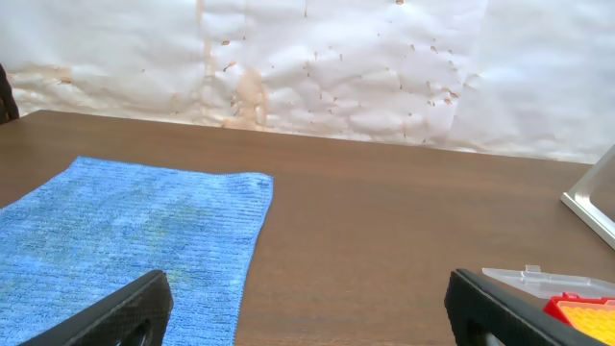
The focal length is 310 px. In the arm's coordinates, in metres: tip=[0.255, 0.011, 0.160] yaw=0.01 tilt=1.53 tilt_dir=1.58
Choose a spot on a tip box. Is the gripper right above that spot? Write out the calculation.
Tip box: at (581, 309)
Where the gripper would land: below the image
Offset right in the image ~ 0.219 m
Offset up in the image ~ 0.102 m
Image right, in the arm's axes = (cos(yaw), sin(yaw)) = (cos(0.01), sin(0.01)) = (1.000, 0.010)
Image up, in the arm's axes = (-sin(yaw), cos(yaw)) = (-0.010, 1.000)
Move = offset right * image right + offset up * image up = 0.219 * (1.000, 0.010) + 0.102 * (-0.010, 1.000) = (0.218, 0.104) m
New position = tip + move = (0.255, 0.011) + (0.218, 0.104) = (0.473, 0.115) m
Length of the move = sqrt(0.218**2 + 0.104**2) = 0.242 m
Lined up (within 0.02 m)? 0.242 >= 0.02, so no
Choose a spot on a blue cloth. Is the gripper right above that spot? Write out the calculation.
Blue cloth: at (126, 239)
Where the gripper would land: below the image
Offset right in the image ~ -0.185 m
Offset up in the image ~ 0.178 m
Image right, in the arm's axes = (cos(yaw), sin(yaw)) = (cos(0.01), sin(0.01)) = (1.000, 0.010)
Image up, in the arm's axes = (-sin(yaw), cos(yaw)) = (-0.010, 1.000)
Move = offset right * image right + offset up * image up = -0.185 * (1.000, 0.010) + 0.178 * (-0.010, 1.000) = (-0.187, 0.176) m
New position = tip + move = (0.255, 0.011) + (-0.187, 0.176) = (0.068, 0.187) m
Length of the move = sqrt((-0.187)**2 + 0.176**2) = 0.257 m
Lined up (within 0.02 m)? 0.257 >= 0.02, so no
